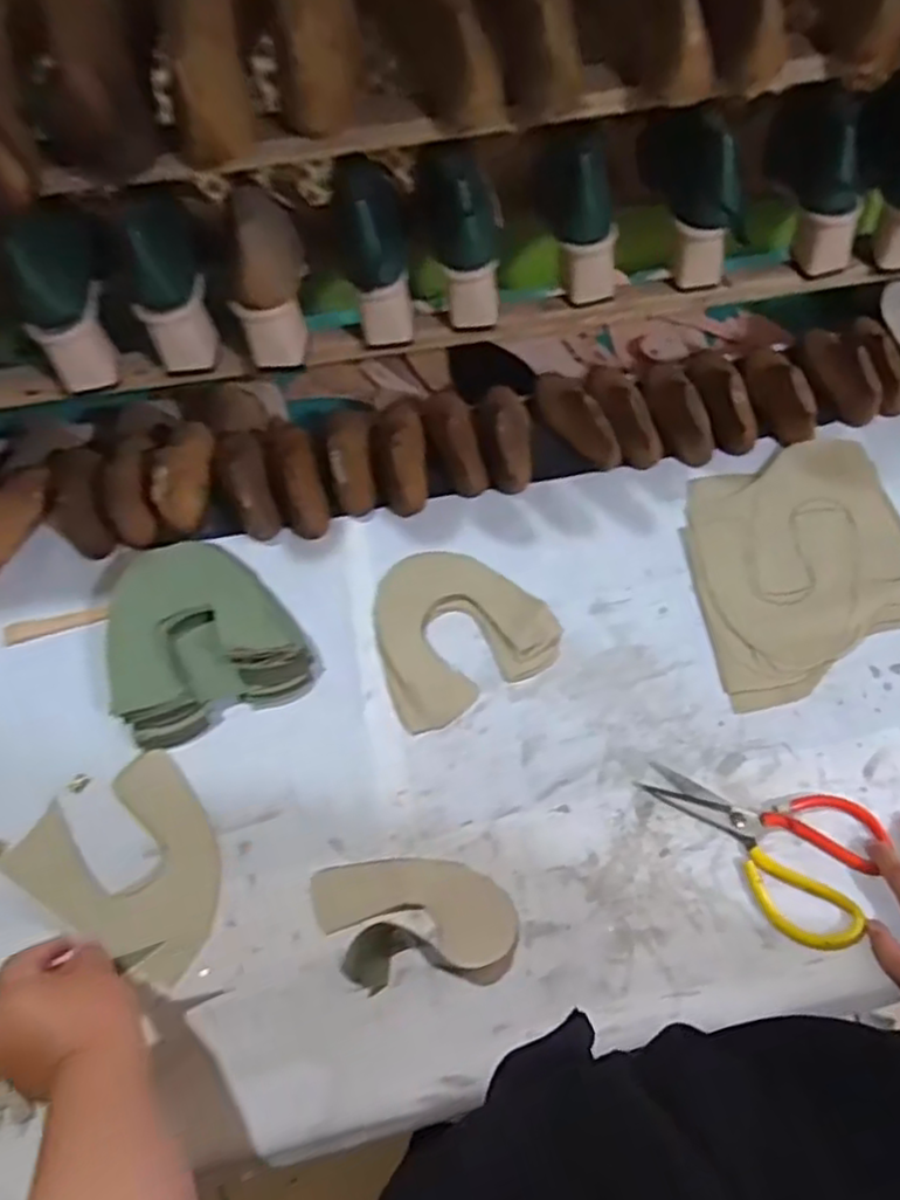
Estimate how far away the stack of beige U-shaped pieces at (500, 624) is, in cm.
75.5
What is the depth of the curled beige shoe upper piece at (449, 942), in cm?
64.1
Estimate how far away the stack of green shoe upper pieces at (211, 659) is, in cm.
73.2
